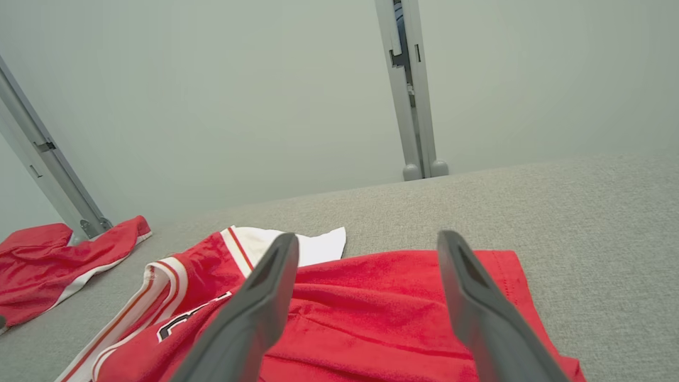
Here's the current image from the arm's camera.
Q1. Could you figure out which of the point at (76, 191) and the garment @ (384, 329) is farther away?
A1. point at (76, 191)

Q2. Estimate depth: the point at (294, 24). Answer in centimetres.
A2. 78.4

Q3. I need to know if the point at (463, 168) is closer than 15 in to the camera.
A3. no

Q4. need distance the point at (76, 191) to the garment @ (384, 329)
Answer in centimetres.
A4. 120.7

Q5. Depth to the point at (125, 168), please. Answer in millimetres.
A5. 1039

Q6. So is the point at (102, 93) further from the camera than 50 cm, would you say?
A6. yes

